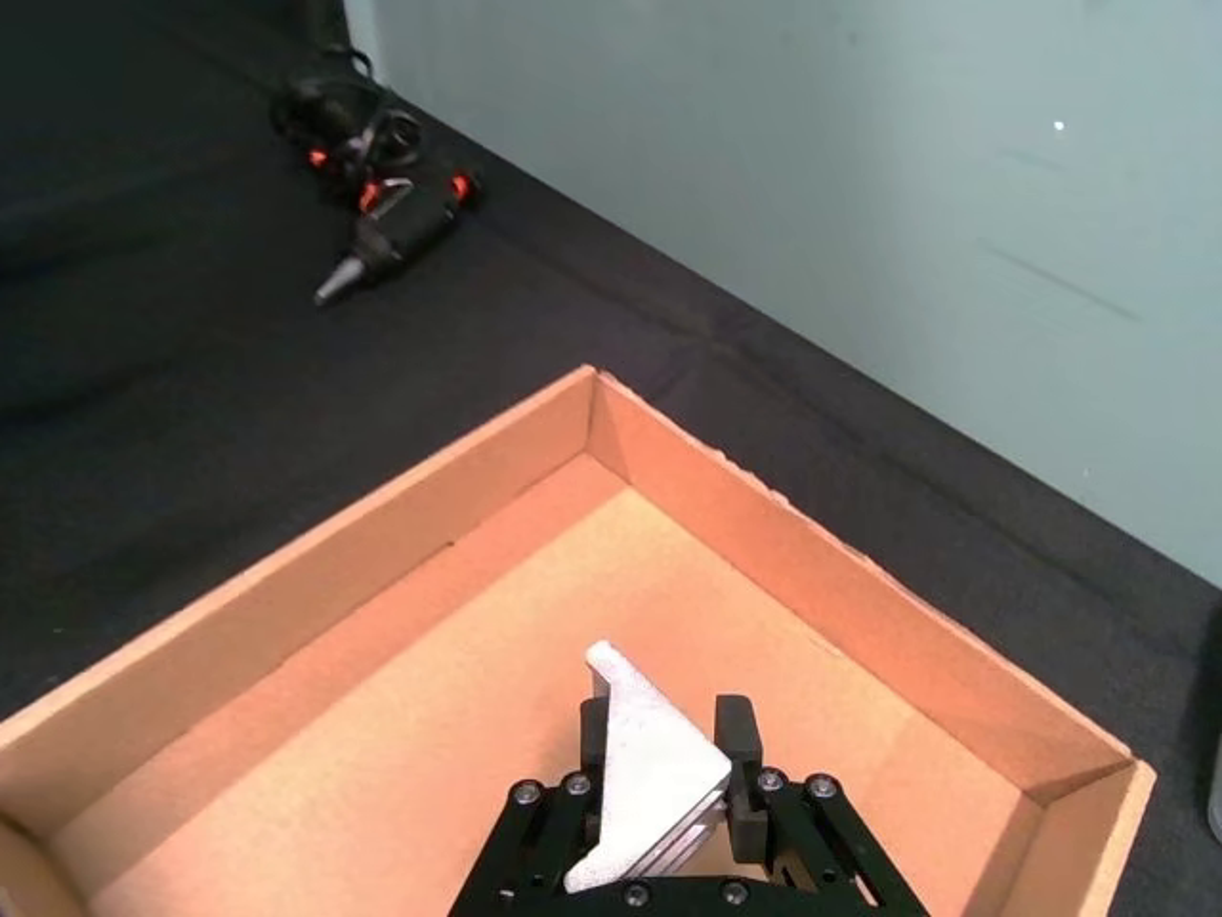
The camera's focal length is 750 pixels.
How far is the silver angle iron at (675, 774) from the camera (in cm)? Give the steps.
Real size ~ 2.2 cm
Edges: (605, 768), (728, 780)
Apparent size = sqrt((728 - 605)**2 + (780 - 768)**2) = 124 px
Distance from the camera = focal length * real size / apparent size = 750 * 2.2 / 124 = 13.3 cm
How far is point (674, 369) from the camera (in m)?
0.328
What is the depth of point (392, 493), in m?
0.218
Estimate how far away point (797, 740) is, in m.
0.224
